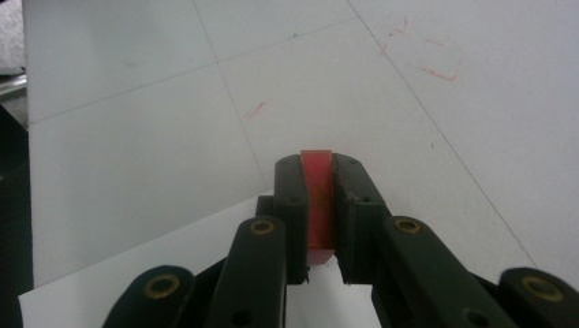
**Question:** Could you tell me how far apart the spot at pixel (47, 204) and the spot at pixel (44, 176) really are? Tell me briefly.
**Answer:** ~0.015 metres

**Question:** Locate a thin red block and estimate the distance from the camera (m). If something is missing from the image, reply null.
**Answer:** (317, 205), 0.097 metres

